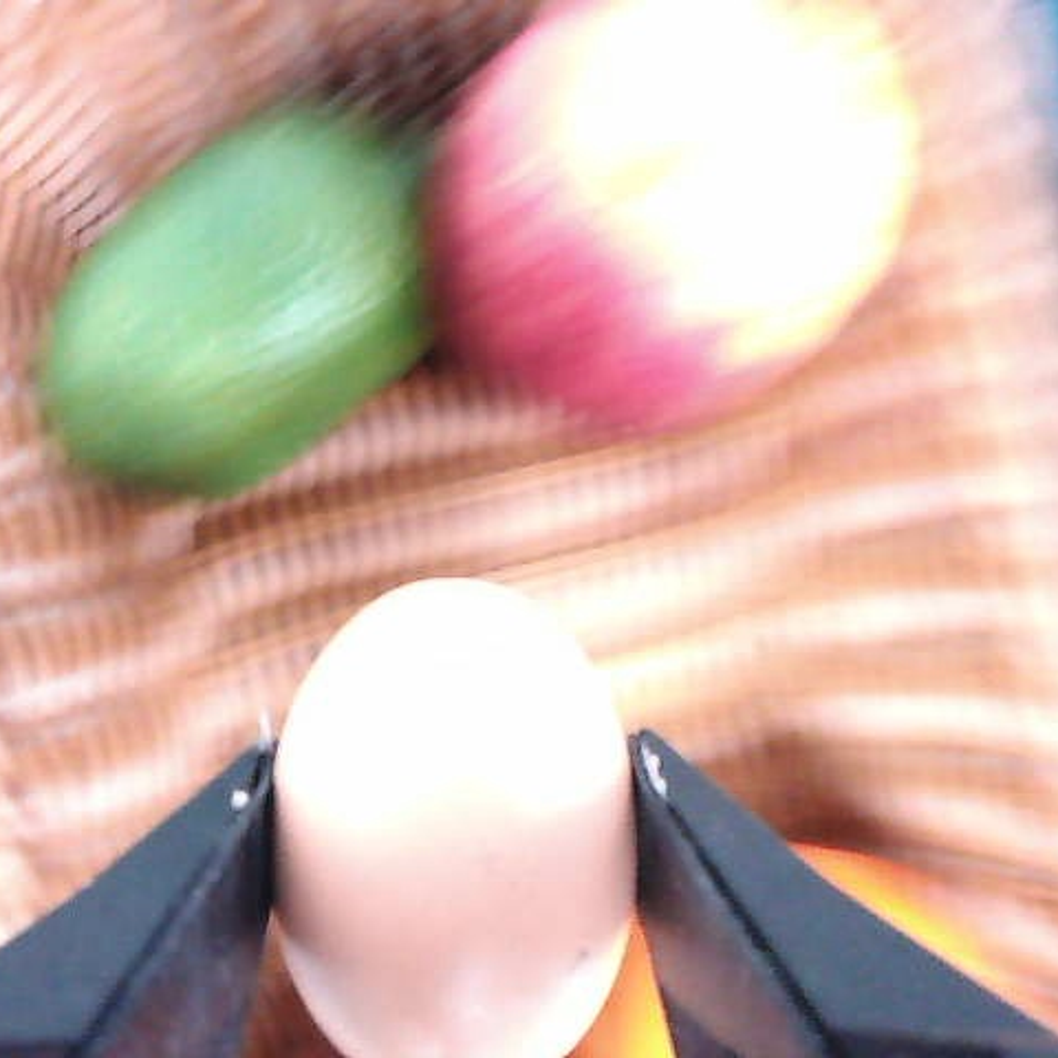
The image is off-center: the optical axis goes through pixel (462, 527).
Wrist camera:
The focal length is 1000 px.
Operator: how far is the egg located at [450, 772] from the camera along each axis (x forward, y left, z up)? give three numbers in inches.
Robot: 4.1, 0.0, -1.0
